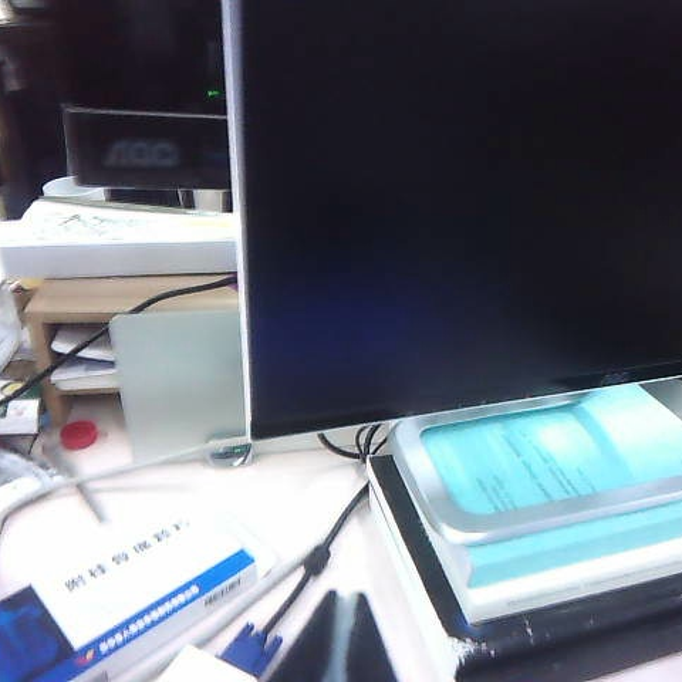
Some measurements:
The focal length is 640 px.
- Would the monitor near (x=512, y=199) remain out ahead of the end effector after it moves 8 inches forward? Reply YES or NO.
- YES
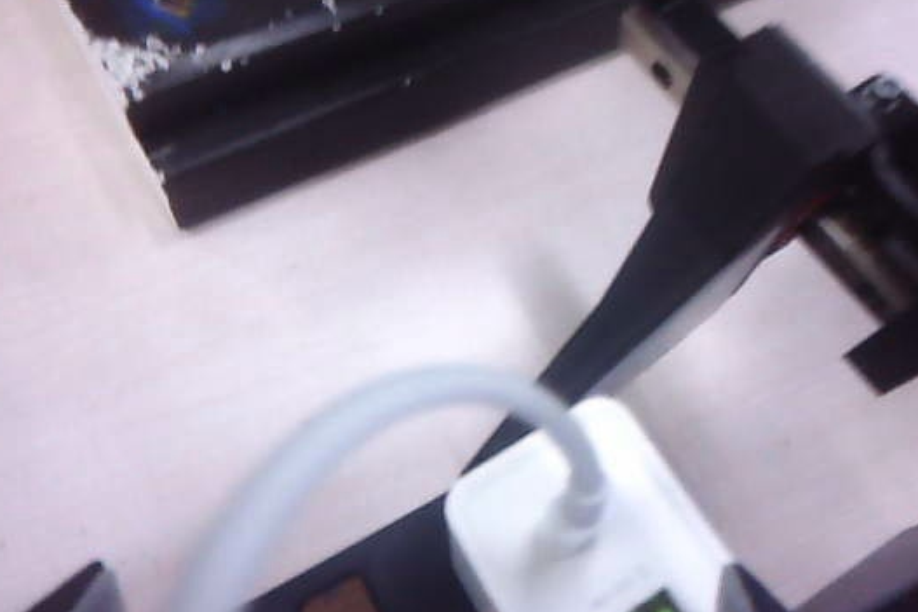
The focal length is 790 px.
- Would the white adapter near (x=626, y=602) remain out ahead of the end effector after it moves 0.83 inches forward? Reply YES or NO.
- NO
